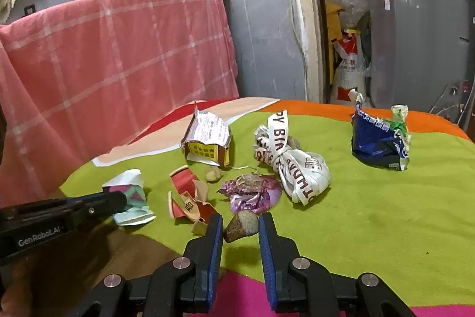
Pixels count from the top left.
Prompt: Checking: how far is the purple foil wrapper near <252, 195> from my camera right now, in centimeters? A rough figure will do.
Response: 18cm.

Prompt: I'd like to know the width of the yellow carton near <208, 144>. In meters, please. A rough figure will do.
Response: 0.05m.

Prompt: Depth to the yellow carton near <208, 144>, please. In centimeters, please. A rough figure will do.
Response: 23cm.

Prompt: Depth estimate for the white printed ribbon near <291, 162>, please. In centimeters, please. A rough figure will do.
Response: 18cm.

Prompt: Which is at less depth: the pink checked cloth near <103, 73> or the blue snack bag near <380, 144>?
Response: The blue snack bag.

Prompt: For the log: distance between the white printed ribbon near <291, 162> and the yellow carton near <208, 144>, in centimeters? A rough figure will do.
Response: 9cm.

